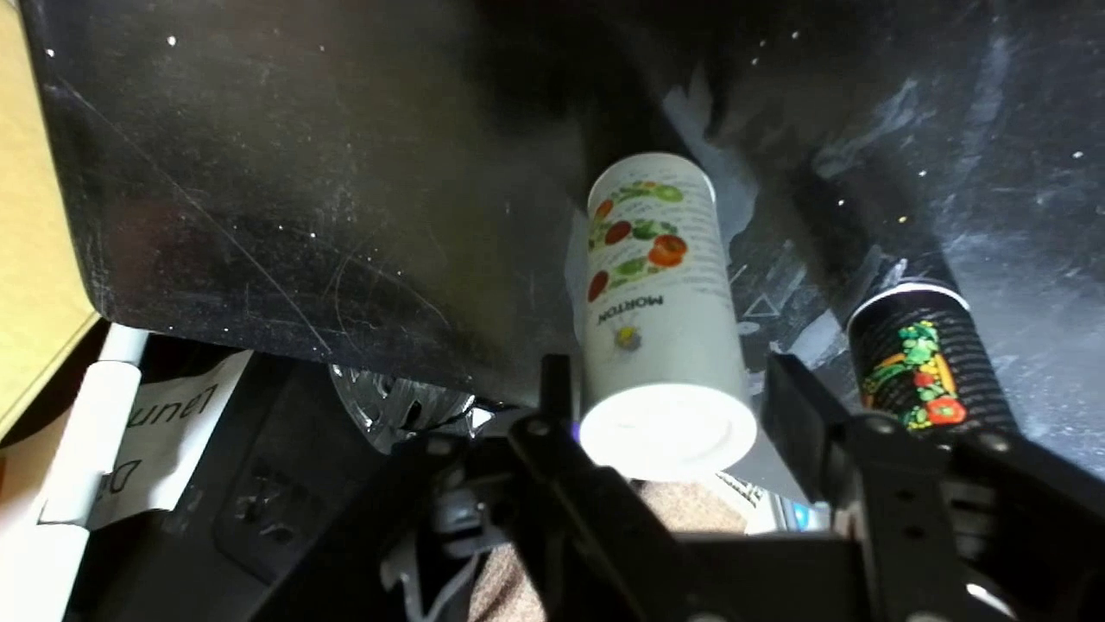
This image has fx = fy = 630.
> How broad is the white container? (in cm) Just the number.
3.8
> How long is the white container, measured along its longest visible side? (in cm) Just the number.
9.5
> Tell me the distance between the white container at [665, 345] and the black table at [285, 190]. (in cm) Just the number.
13.6
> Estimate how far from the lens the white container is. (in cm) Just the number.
14.8
